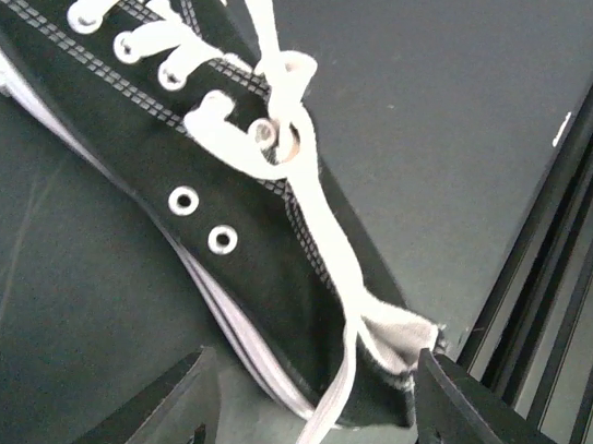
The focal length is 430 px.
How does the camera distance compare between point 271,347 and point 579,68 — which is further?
point 579,68

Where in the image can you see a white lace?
(330, 394)

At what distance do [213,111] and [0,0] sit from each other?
7.4 cm

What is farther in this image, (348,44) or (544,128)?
(544,128)

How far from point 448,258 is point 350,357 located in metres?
0.112

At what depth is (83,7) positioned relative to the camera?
136 mm

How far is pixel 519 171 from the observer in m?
0.260

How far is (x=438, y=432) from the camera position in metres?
0.078

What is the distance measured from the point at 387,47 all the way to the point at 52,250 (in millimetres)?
200

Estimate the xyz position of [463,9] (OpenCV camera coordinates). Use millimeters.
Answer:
(114, -145, 288)

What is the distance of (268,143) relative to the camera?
0.457 feet

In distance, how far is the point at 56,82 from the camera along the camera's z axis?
0.451 ft

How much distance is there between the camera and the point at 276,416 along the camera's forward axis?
161mm

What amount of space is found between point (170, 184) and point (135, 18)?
54 millimetres

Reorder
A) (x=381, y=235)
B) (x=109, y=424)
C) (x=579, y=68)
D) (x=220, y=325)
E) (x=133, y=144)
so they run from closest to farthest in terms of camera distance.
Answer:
(x=109, y=424), (x=133, y=144), (x=220, y=325), (x=381, y=235), (x=579, y=68)

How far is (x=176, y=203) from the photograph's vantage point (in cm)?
13.7

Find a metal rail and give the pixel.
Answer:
(576, 291)

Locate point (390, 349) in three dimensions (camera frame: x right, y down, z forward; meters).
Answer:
(0.029, 0.039, 0.130)

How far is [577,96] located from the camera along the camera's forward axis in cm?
31.4
